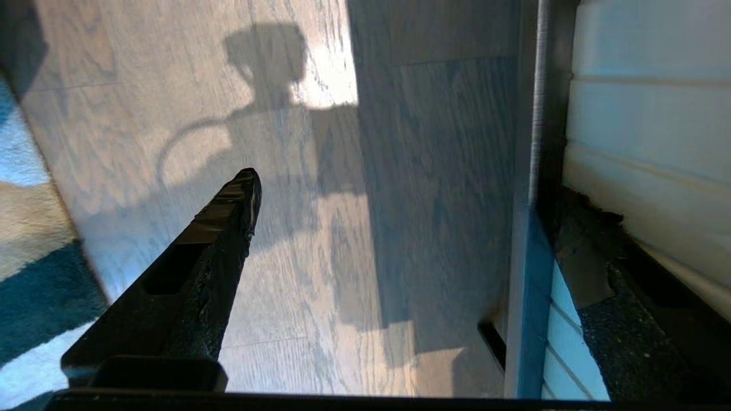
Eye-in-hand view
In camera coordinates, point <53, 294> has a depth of 40 cm.
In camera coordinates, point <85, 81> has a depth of 34 cm.
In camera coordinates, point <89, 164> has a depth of 37 cm.
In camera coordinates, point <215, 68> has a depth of 36 cm.
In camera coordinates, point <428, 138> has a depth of 41 cm.
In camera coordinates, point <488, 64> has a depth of 39 cm.
